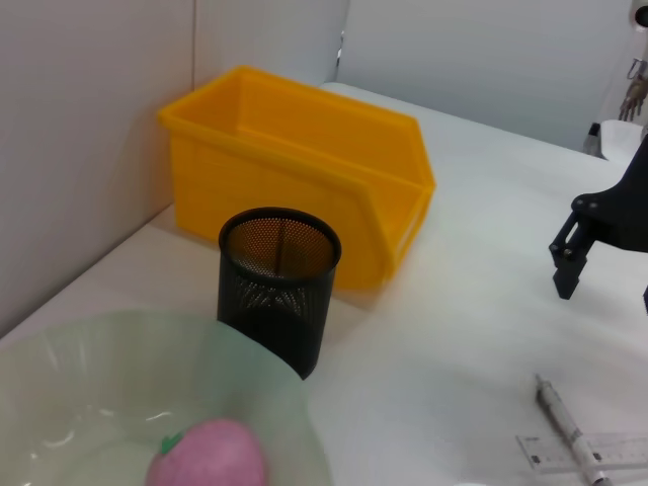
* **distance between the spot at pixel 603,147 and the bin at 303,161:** 73.5 inches
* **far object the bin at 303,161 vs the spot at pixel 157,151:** the spot at pixel 157,151
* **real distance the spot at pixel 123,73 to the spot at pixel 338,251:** 8.7 inches
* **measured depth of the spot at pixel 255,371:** 15.6 inches
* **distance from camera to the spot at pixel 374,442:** 16.5 inches
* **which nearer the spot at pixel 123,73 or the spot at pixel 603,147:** the spot at pixel 123,73
